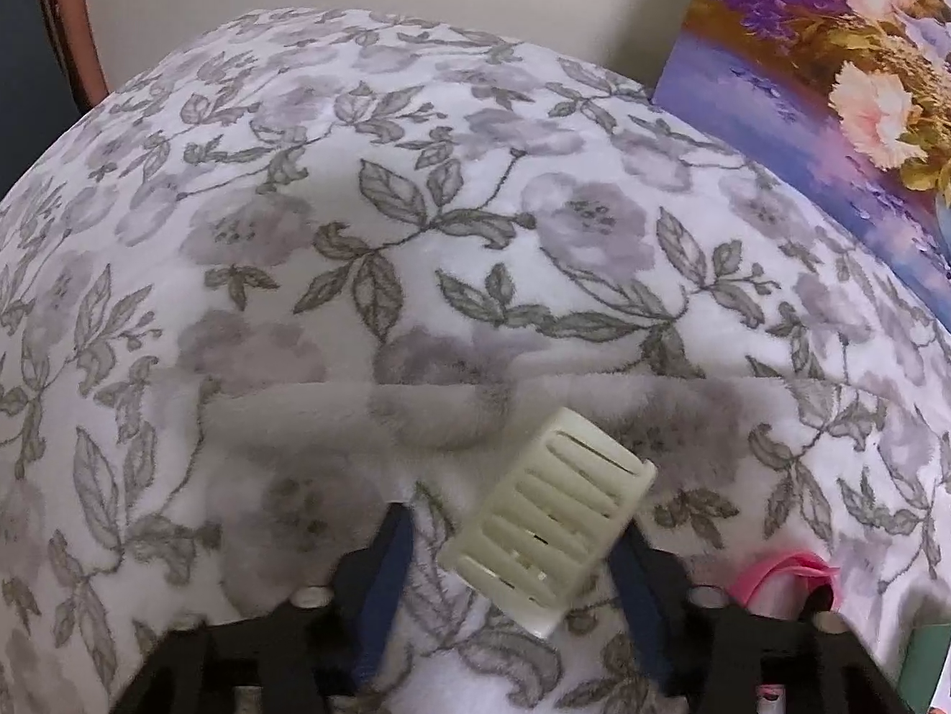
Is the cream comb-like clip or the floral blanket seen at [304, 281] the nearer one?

The cream comb-like clip, it seems.

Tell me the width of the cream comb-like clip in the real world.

About 1.2 in, judging by the image.

